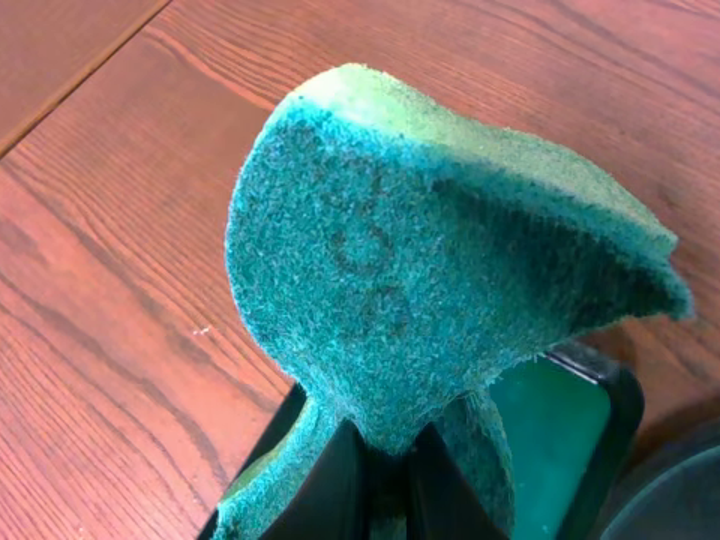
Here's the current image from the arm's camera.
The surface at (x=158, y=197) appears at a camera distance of 447 millimetres.
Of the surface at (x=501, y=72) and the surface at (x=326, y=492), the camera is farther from the surface at (x=501, y=72).
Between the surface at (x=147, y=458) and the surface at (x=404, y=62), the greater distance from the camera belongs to the surface at (x=404, y=62).
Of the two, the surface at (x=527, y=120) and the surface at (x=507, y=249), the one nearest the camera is the surface at (x=507, y=249).
